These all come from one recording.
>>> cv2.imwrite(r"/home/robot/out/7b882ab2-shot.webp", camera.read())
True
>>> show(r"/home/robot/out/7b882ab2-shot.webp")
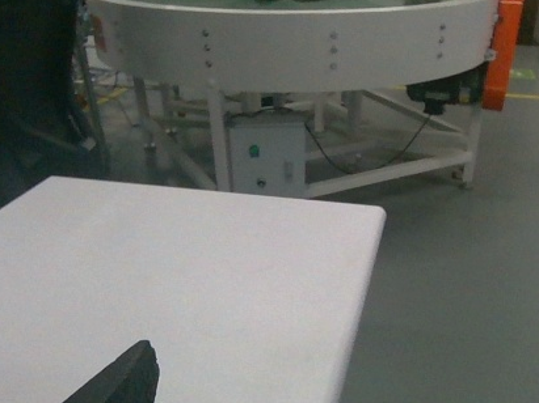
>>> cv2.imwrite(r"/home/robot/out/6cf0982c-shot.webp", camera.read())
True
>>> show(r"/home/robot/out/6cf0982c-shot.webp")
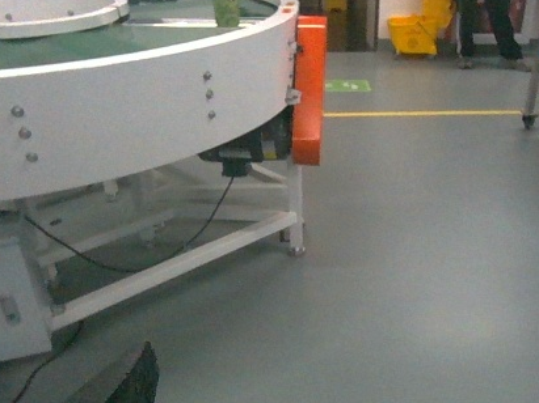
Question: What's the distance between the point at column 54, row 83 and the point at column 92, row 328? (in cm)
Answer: about 88.4 cm

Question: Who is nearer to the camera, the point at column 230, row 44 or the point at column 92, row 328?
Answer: the point at column 230, row 44

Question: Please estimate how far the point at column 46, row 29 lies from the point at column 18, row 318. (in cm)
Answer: about 77.7 cm

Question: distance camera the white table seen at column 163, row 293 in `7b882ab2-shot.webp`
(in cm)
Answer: about 55.0 cm

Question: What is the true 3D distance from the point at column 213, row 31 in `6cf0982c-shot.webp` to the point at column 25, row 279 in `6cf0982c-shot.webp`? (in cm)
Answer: about 79.1 cm

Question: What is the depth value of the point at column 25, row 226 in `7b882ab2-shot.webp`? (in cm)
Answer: about 69.6 cm

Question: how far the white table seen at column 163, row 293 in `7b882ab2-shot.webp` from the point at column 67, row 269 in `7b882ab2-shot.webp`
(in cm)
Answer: about 12.6 cm

